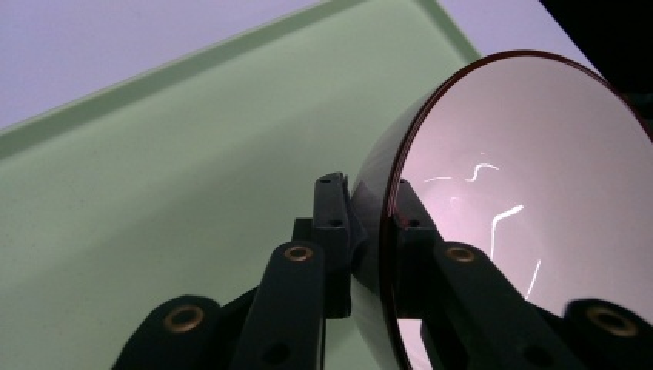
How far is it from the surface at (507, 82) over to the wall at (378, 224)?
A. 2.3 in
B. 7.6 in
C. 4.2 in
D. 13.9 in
C
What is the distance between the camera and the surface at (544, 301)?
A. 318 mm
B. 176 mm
B
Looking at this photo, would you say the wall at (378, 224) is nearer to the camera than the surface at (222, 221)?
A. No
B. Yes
B
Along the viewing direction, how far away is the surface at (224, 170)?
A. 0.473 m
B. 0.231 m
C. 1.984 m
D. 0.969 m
B
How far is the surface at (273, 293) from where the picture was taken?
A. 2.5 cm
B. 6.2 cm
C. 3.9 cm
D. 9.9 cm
B
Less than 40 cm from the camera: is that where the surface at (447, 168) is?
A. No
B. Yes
B
